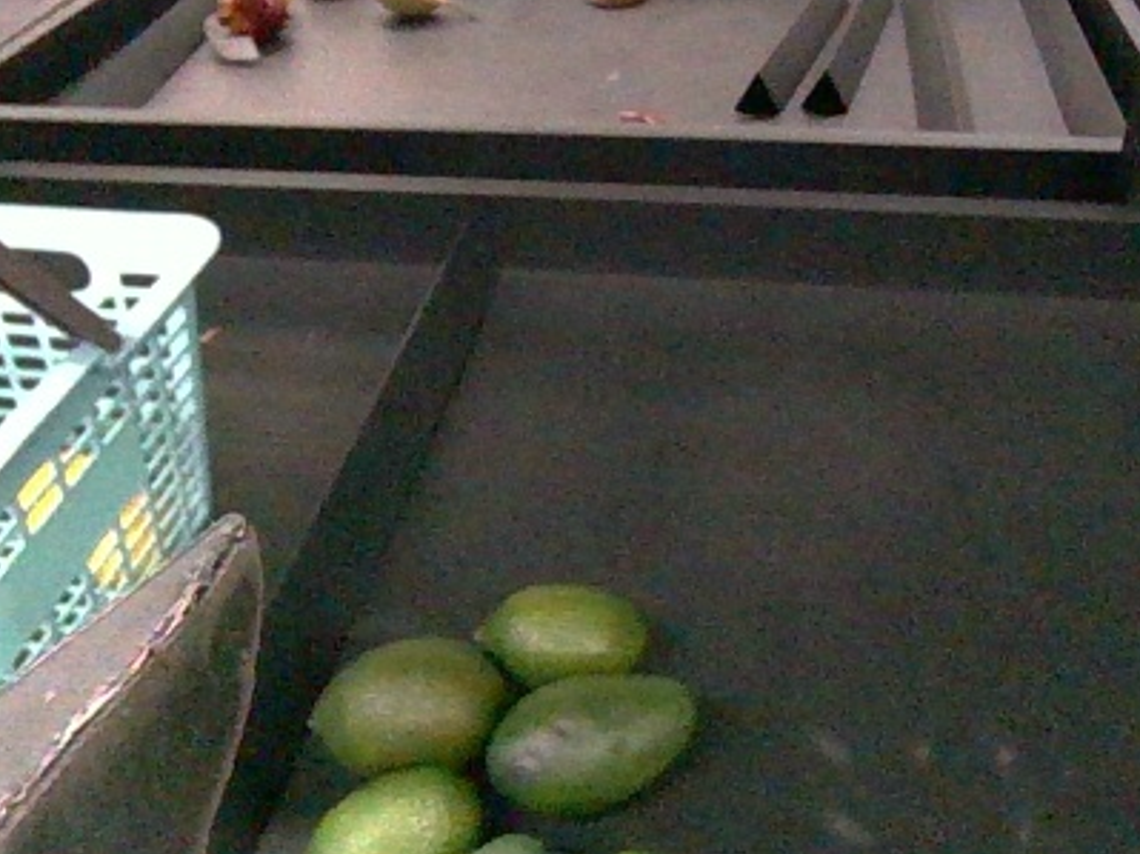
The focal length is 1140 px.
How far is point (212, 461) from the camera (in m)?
0.740
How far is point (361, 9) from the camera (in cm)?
145.6
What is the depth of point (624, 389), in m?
0.800
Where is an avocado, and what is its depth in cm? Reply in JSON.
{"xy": [584, 741], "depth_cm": 51.3}
